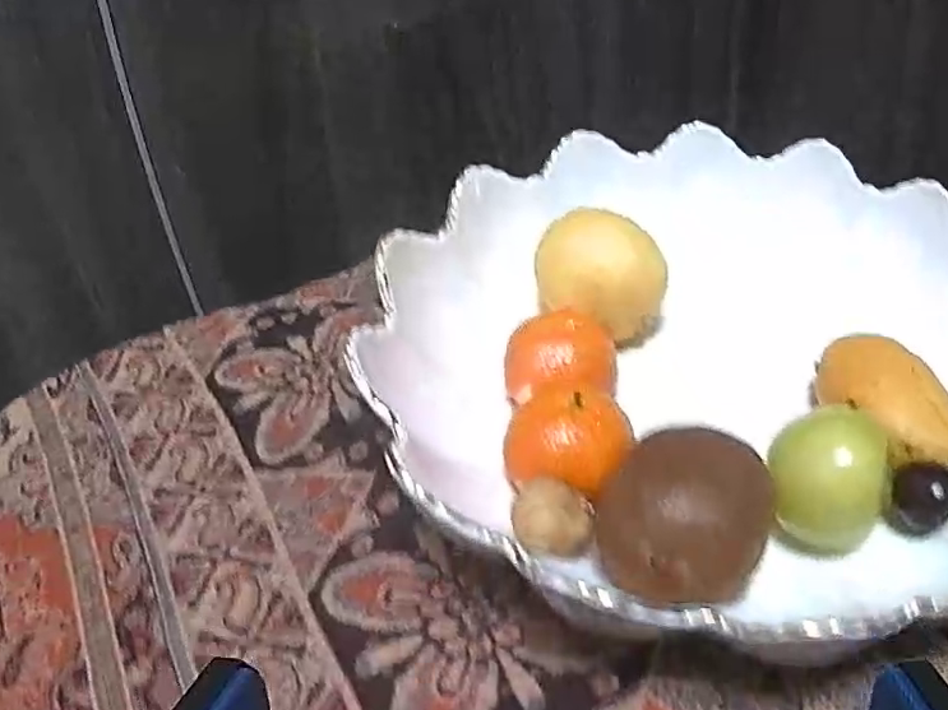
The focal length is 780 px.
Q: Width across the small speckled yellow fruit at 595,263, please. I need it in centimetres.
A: 5.8 centimetres
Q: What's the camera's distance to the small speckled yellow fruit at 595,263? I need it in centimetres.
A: 32.2 centimetres
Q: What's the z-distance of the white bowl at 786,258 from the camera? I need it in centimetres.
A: 36.8 centimetres
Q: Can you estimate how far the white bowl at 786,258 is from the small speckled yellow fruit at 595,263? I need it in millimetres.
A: 108 millimetres
